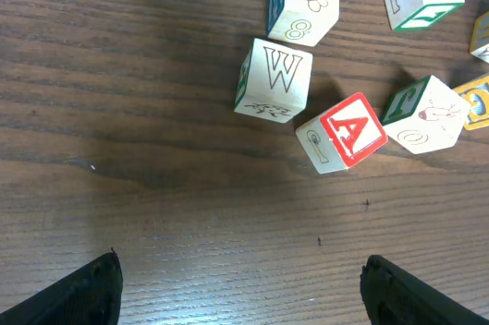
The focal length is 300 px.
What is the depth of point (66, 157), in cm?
14.6
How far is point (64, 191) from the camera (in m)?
0.14
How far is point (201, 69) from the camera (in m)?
0.17
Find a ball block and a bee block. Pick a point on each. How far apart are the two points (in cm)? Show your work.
Ball block: at (426, 114), depth ≈ 16.1 cm
Bee block: at (302, 18), depth ≈ 15.5 cm
Difference across the image ≈ 8.4 cm
Depth difference = 16.1 - 15.5 = 0.6 cm
Distance = sqrt(difference across the image^2 + depth difference^2) = sqrt(8.4^2 + 0.6^2) = 8.4 cm
